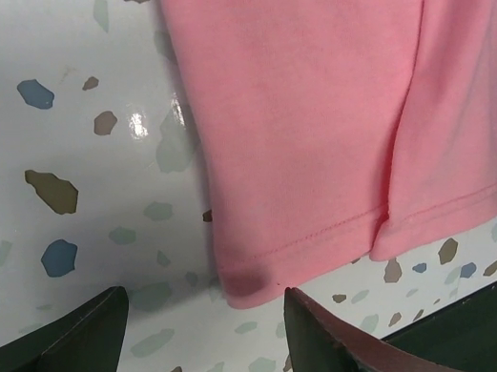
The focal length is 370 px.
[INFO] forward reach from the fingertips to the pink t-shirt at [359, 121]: 2.2 inches
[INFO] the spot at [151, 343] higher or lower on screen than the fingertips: lower
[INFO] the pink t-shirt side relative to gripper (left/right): right
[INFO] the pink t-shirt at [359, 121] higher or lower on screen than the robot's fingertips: higher
